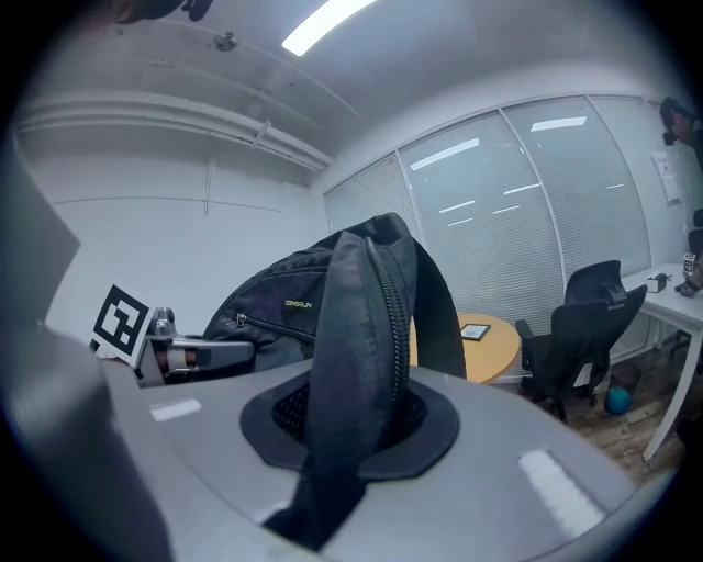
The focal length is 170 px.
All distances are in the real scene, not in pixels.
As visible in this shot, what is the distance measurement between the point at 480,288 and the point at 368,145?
1856 mm

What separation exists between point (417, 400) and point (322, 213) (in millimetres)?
2255

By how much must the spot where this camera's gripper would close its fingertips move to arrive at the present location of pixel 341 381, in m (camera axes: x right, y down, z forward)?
(0.001, -0.003, -0.034)

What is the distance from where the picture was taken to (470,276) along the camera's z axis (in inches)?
46.79

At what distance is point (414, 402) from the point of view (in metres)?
0.067

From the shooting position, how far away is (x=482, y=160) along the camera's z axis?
0.996 m

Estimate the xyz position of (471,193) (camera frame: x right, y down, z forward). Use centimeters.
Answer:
(96.0, -69.1, 110.4)

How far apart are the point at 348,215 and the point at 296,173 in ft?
3.576

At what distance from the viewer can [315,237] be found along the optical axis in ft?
6.644

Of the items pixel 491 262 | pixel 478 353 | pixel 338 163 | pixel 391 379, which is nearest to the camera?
pixel 391 379

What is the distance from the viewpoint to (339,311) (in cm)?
8.6

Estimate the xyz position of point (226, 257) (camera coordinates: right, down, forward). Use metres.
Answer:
(-1.157, -0.188, 1.286)

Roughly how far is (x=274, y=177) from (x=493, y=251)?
246.5 cm

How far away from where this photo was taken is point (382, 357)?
75 millimetres

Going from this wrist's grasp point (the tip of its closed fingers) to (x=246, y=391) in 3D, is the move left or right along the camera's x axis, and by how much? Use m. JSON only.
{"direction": "left", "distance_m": 0.038}

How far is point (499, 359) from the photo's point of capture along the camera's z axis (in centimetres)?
47.0

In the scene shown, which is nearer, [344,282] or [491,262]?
[344,282]

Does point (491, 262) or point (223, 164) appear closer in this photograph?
point (491, 262)

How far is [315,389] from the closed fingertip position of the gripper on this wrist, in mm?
36

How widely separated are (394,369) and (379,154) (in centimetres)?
201.2

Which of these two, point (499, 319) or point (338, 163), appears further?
point (338, 163)

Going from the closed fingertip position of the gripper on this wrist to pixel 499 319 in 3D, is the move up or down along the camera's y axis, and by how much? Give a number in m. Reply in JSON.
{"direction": "down", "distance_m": 0.197}

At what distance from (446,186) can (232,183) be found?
2.111 metres

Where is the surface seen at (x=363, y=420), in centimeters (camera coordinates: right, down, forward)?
(0.4, 6.8, 6.4)

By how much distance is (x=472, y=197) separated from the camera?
1104 mm

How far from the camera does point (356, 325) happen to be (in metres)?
0.081

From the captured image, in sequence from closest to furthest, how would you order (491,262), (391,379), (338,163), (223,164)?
(391,379) < (491,262) < (223,164) < (338,163)
